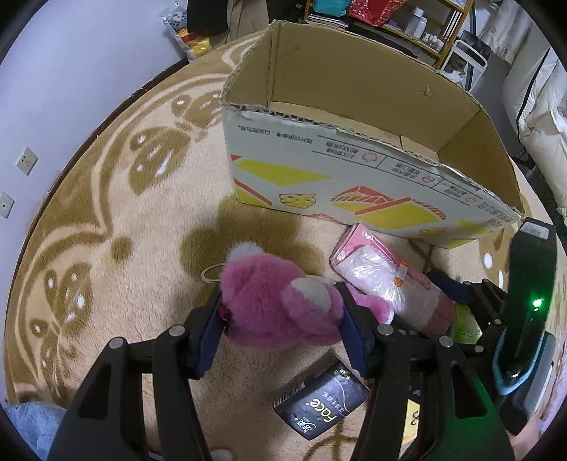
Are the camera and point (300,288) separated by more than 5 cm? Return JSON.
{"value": true}

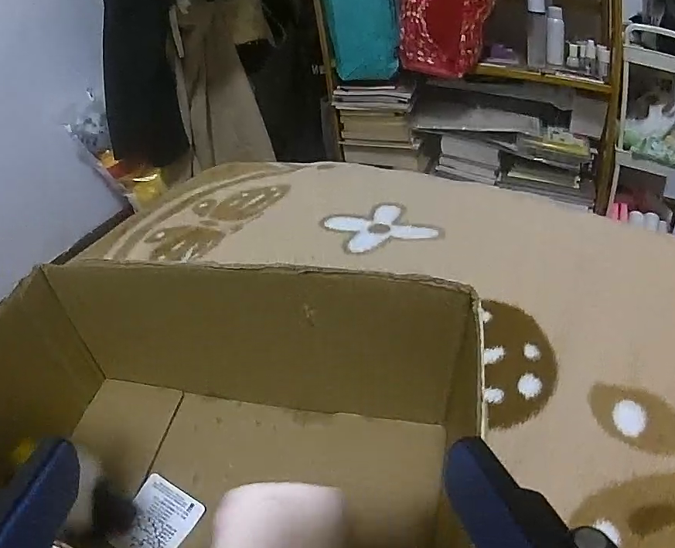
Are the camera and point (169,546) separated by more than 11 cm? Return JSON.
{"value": true}

